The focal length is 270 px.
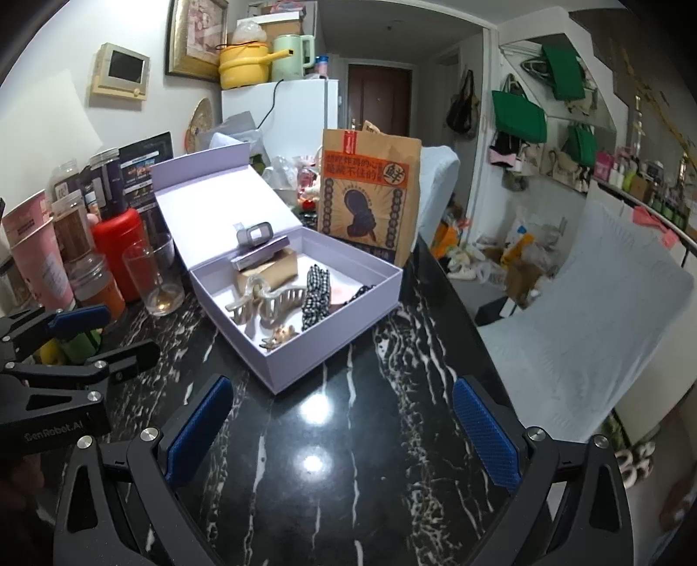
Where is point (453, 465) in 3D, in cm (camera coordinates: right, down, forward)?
(10.2, 15.6, 19.8)

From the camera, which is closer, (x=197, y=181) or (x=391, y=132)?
(x=197, y=181)

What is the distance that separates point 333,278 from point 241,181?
0.928 ft

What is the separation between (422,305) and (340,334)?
0.15 m

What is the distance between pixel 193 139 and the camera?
59.8 centimetres

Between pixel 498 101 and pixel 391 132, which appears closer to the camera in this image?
pixel 498 101

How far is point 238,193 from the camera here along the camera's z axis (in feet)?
1.52

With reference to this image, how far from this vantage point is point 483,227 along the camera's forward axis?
75.75 inches

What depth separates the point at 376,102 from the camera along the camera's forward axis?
3086 mm

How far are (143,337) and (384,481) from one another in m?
0.37

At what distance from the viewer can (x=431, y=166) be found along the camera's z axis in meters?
0.62

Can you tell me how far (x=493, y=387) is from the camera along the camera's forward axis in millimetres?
268

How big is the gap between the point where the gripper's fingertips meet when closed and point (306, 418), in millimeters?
146

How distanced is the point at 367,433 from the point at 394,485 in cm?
5.9

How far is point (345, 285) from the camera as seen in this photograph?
41.9 centimetres

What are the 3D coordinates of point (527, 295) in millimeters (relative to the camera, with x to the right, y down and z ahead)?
(1152, -11, 1391)

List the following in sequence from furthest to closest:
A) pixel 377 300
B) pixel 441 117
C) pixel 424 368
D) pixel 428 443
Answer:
pixel 441 117, pixel 377 300, pixel 424 368, pixel 428 443

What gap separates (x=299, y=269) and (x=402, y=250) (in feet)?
0.58

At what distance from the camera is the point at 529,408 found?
497mm

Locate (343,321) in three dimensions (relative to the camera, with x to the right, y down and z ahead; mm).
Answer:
(0, 27, 301)

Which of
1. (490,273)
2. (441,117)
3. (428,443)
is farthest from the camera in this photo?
(441,117)

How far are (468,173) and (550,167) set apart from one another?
0.77 meters

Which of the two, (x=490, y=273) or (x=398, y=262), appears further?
(x=490, y=273)

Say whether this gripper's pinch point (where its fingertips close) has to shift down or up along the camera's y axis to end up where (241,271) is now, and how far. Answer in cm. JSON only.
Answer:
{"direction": "up", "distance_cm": 7.3}

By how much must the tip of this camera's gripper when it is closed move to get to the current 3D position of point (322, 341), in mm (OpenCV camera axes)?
(-24, 12, 157)

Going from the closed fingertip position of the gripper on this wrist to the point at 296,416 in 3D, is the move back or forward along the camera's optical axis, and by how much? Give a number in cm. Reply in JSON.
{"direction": "forward", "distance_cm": 11.5}

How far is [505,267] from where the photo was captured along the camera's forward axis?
180.3 cm
